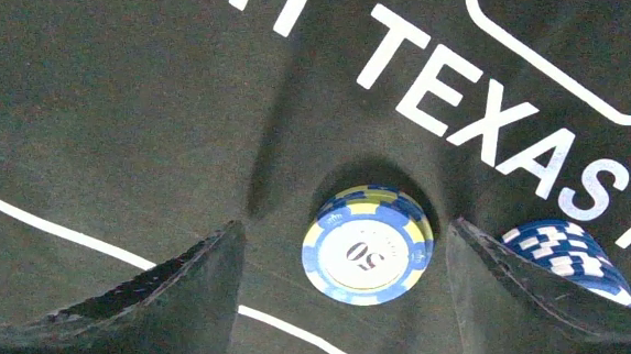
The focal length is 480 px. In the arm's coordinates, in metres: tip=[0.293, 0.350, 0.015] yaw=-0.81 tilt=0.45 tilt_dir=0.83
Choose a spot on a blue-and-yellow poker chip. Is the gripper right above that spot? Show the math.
Blue-and-yellow poker chip: pixel (367, 244)
Spot straight below the gripper: (344, 230)
Gap right in the image ≈ 0.008 m
Gap up in the image ≈ -0.005 m
Image right, in the arm's axes = (cos(yaw), sin(yaw)) = (cos(-0.81), sin(-0.81)) = (0.689, -0.724)
Image up, in the arm's axes = (-sin(yaw), cos(yaw)) = (0.724, 0.689)
Move = gap right · image right + gap up · image up = 0.008 · (0.689, -0.724) + (-0.005) · (0.724, 0.689) = (0.002, -0.009) m
Target = tip + move = (0.293, 0.350) + (0.002, -0.009) = (0.295, 0.341) m
Length of the move = √(0.002² + (-0.009)²) = 0.009 m
Lined up (within 0.02 m)? 0.009 < 0.02, so yes
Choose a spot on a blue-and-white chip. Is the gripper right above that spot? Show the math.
Blue-and-white chip: pixel (563, 251)
Spot straight below the gripper: (344, 230)
Gap right in the image ≈ 0.067 m
Gap up in the image ≈ -0.003 m
Image right, in the arm's axes = (cos(yaw), sin(yaw)) = (cos(-0.81), sin(-0.81)) = (0.689, -0.724)
Image up, in the arm's axes = (-sin(yaw), cos(yaw)) = (0.724, 0.689)
Move = gap right · image right + gap up · image up = 0.067 · (0.689, -0.724) + (-0.003) · (0.724, 0.689) = (0.044, -0.051) m
Target = tip + move = (0.293, 0.350) + (0.044, -0.051) = (0.337, 0.299) m
Length of the move = √(0.044² + (-0.051)²) = 0.067 m
Lined up (within 0.02 m)? 0.067 ≥ 0.02, so no
